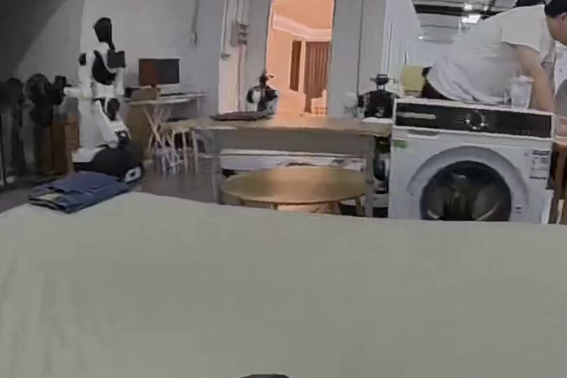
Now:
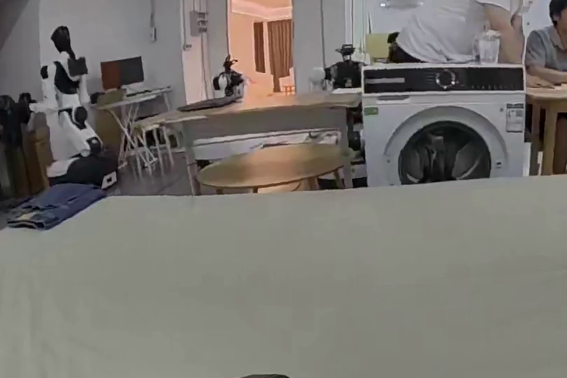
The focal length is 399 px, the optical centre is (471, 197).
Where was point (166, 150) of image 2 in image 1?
[193, 153]
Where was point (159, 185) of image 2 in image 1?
[182, 187]
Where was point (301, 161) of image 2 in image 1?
[325, 184]
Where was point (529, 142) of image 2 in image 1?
[551, 190]
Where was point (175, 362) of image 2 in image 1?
[179, 365]
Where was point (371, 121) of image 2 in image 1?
[398, 153]
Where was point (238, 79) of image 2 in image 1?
[272, 95]
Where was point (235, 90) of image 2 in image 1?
[268, 106]
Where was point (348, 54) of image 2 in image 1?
[382, 84]
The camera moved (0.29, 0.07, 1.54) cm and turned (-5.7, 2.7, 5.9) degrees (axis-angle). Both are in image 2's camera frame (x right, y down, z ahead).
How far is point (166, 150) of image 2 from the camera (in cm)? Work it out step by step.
Same point in image 1: (193, 153)
Lens distortion: too large to triangulate
Estimated depth ≈ 353.6 cm
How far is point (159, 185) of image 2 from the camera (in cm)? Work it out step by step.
Same point in image 1: (182, 187)
Lens distortion: too large to triangulate
Estimated depth ≈ 275.8 cm
